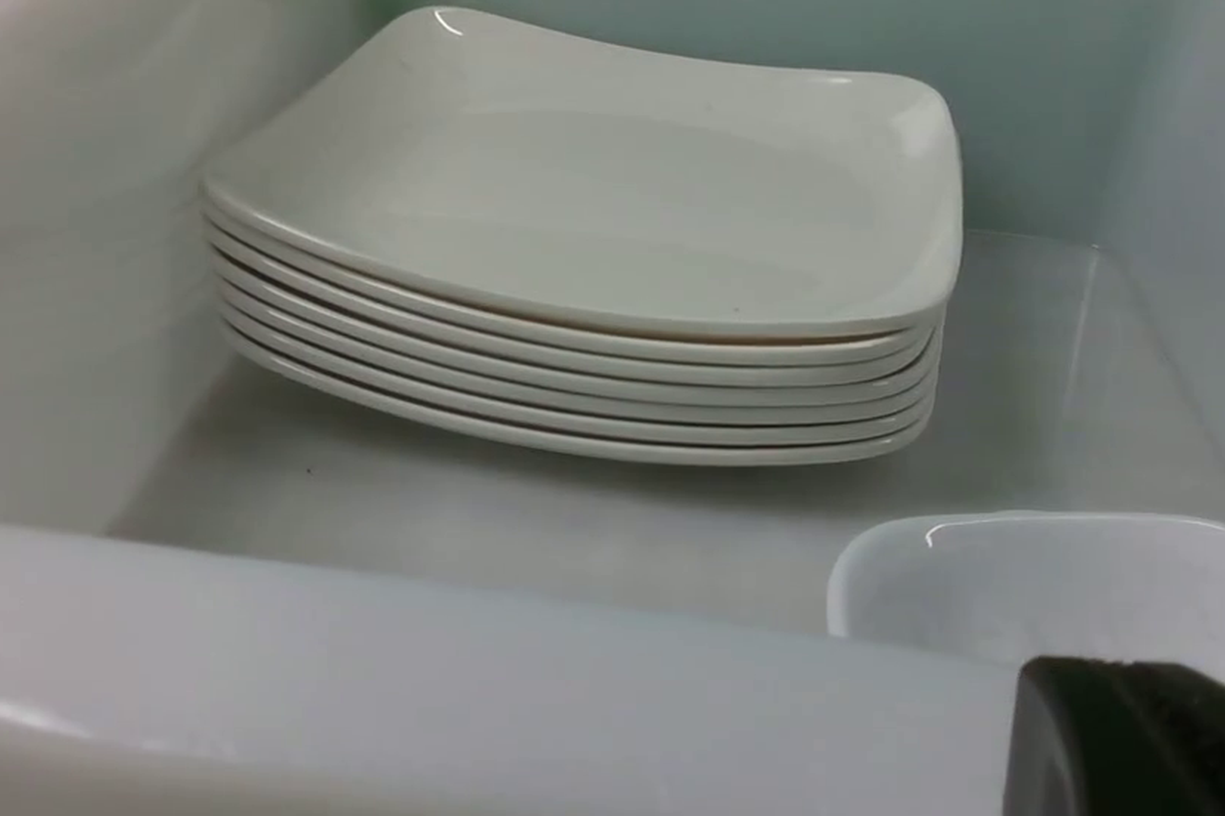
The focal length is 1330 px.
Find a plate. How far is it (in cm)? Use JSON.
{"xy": [576, 182], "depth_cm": 53.6}
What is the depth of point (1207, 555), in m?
0.307
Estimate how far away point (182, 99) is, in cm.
42.5
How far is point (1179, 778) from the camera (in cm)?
9.5
